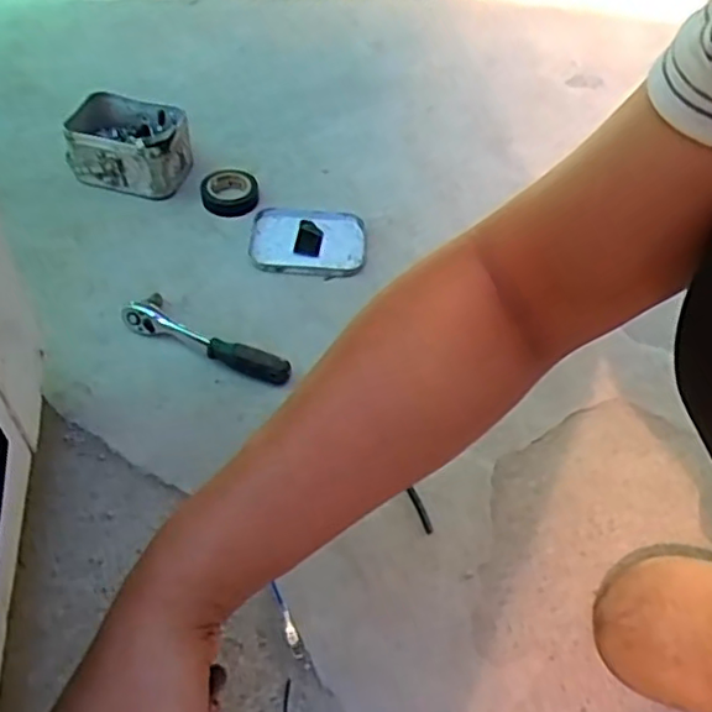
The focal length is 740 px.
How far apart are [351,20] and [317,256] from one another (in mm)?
423

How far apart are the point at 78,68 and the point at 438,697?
0.741 meters

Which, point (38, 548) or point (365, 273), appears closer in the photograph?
point (38, 548)

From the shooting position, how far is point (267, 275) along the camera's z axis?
2.195 ft

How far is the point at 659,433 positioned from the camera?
1.989 ft

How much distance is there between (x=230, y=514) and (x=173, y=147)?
1.670ft

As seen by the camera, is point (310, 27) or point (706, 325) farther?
point (310, 27)

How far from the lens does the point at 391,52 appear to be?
913 millimetres

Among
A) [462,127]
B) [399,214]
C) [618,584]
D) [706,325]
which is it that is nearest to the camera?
[706,325]

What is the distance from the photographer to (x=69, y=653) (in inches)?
18.44

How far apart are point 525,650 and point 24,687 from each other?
0.319 meters

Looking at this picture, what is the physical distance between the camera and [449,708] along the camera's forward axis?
463mm

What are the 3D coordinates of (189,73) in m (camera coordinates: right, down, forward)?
(-0.191, -0.324, 0.844)

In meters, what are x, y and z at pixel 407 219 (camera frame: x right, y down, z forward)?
(0.050, -0.134, 0.722)

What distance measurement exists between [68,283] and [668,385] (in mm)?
535

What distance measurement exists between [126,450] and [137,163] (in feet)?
0.943

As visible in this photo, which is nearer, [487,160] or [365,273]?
[365,273]

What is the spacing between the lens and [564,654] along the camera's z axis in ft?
1.603

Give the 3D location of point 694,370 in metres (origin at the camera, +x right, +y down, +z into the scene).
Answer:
(0.112, 0.005, 0.244)

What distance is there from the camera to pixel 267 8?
938mm

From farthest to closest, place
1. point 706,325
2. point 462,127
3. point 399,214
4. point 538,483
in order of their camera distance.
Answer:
point 462,127
point 399,214
point 538,483
point 706,325

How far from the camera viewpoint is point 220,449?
1.888 ft

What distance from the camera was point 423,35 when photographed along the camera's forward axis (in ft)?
3.111
